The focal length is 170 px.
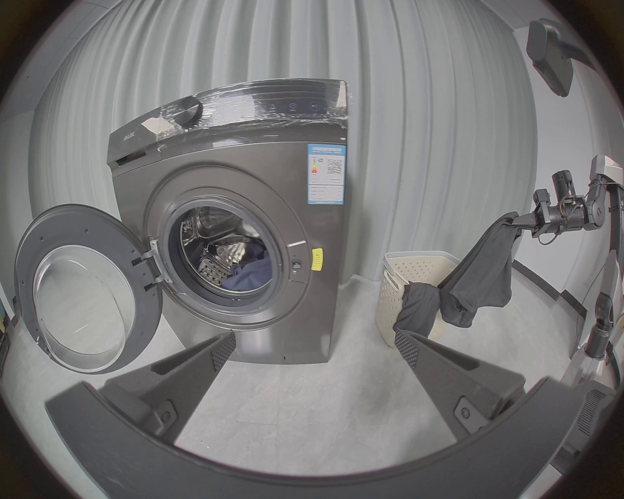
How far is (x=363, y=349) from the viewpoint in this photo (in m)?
0.639

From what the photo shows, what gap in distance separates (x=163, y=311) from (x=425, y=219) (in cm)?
139.8

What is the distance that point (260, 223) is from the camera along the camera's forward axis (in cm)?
33.1

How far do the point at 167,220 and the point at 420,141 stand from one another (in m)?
1.121

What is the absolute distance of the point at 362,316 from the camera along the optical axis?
0.811 m

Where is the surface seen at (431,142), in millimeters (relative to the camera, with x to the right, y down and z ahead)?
(704, -629, 753)

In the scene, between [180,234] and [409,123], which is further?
[409,123]

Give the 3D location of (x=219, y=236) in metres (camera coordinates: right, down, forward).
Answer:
(-0.388, -0.056, 0.657)

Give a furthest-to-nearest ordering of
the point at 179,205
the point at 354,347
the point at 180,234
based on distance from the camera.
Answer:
the point at 354,347, the point at 180,234, the point at 179,205

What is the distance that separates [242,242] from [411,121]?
1.059 metres

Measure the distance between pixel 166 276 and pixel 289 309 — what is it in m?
0.367

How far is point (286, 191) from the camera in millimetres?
303

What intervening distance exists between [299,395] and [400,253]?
684 millimetres

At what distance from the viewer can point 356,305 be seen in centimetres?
88.6

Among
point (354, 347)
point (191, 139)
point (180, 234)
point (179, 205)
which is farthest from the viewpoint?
point (354, 347)

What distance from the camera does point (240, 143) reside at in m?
0.256

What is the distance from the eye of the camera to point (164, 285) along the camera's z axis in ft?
1.313

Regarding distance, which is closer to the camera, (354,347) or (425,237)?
(354,347)

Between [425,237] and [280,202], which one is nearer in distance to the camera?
[280,202]

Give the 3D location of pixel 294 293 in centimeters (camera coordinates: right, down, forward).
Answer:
(-4.2, 11.2, 41.5)

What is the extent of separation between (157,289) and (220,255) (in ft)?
1.152

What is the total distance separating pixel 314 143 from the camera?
0.871 ft

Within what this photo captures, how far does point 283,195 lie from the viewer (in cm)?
30.6
